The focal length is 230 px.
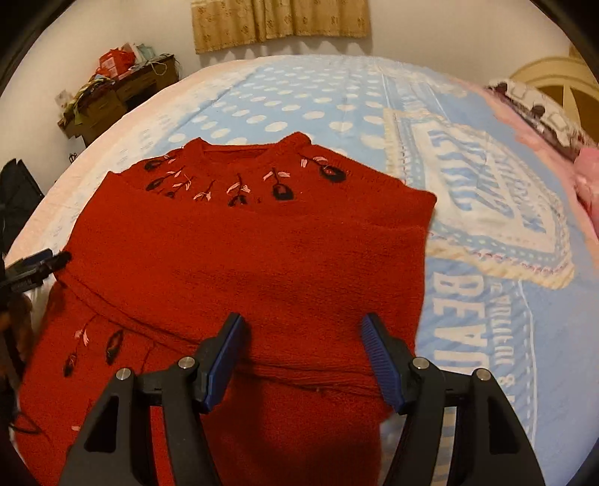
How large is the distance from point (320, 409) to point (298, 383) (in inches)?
0.68

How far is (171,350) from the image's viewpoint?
4.46 inches

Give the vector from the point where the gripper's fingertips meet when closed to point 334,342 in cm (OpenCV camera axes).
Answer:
(1.5, 0.6, -2.1)

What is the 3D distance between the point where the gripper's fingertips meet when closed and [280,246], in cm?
4.6

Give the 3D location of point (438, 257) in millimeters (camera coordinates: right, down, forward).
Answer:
(104, 1, 153)

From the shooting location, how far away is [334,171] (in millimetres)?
199

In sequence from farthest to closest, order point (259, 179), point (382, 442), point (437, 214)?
point (259, 179) → point (437, 214) → point (382, 442)

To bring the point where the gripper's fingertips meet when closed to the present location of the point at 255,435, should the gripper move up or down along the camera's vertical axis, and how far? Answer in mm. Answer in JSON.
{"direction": "down", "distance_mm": 52}

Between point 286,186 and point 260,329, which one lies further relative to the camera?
point 286,186

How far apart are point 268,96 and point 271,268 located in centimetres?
40.2

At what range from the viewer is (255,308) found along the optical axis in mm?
120

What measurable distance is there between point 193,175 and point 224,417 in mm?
233

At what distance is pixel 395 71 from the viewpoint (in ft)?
1.662

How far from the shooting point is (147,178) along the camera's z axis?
9.38 inches

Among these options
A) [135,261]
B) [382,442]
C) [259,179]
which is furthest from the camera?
[259,179]

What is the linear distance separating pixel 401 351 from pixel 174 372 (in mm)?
86

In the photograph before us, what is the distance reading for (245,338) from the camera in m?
0.109

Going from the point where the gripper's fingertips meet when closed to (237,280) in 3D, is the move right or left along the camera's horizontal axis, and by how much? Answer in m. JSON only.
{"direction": "left", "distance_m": 0.038}

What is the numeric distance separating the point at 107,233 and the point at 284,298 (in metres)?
0.195

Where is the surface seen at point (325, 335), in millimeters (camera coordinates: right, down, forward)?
(12, 40, 110)

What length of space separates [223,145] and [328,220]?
0.209m

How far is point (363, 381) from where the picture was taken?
3.73 inches

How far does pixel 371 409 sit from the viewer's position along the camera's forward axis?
9.0 centimetres

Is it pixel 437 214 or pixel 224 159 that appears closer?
pixel 437 214

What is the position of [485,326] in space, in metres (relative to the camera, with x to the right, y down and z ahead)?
(0.125, 0.048, 0.113)

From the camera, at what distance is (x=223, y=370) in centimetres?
7.7

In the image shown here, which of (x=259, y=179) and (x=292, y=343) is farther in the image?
(x=259, y=179)
